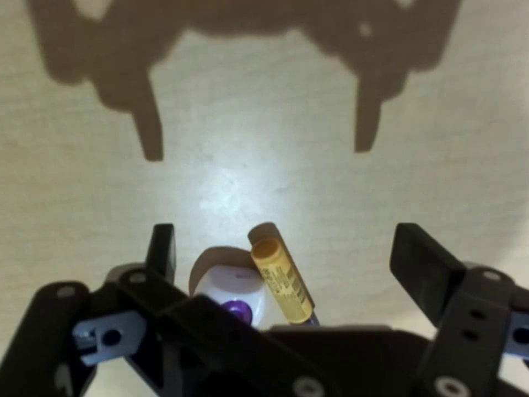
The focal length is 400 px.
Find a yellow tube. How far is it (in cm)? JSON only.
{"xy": [277, 269], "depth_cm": 20.0}
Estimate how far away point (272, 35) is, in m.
0.156
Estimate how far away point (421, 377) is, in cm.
7.3
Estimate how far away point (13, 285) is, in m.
0.218
